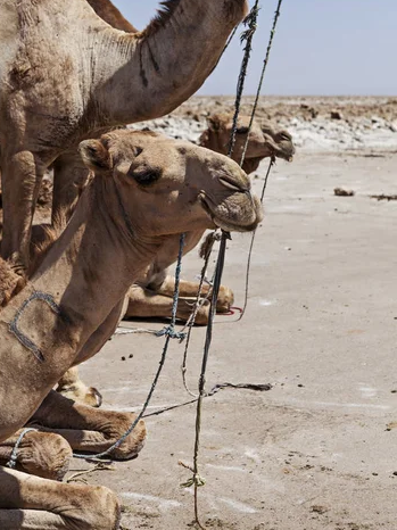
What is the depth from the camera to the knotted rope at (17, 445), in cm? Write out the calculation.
Opposite edges: (31, 427), (7, 466)
True span across the line of sight ≈ 21.4 cm
Apparent span = √((31 - 7)² + (466 - 427)²) = 46 px
Focal length ≈ 1070 px
Depth = focal length × true span / apparent span = 1070 × 21.4 / 46 = 497.8 cm
